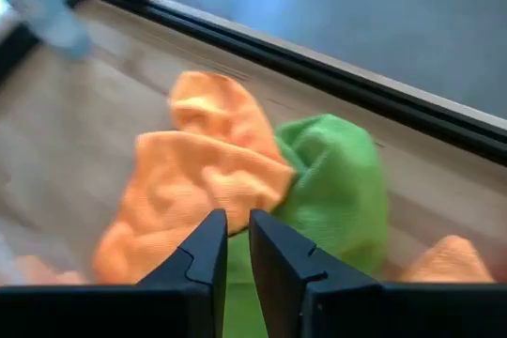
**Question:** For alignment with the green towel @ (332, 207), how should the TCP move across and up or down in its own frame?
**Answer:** Right 8.4 cm, then down 5.5 cm

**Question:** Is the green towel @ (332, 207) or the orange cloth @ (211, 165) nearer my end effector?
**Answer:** The green towel

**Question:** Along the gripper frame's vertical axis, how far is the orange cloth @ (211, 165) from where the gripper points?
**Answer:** Down 4.5 cm

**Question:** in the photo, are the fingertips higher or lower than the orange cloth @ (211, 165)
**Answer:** Lower

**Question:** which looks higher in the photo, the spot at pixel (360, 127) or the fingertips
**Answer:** The spot at pixel (360, 127)

